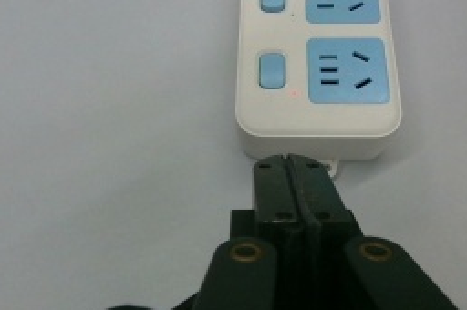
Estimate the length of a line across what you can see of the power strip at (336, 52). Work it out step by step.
Real span ≈ 6.9 cm
Edges: (239, 52), (393, 52)
Span in the image = 393 - 239 = 154 px
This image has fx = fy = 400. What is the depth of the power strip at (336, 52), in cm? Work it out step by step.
Depth = focal length · real span / span in the image = 400 · 6.9 / 154 = 17.9 cm
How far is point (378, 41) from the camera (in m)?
0.178
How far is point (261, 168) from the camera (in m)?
0.118
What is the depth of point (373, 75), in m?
0.172
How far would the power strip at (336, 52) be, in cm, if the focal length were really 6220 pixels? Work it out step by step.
Depth = focal length · real span / span in the image = 6220 · 6.9 / 154 = 278.7 cm
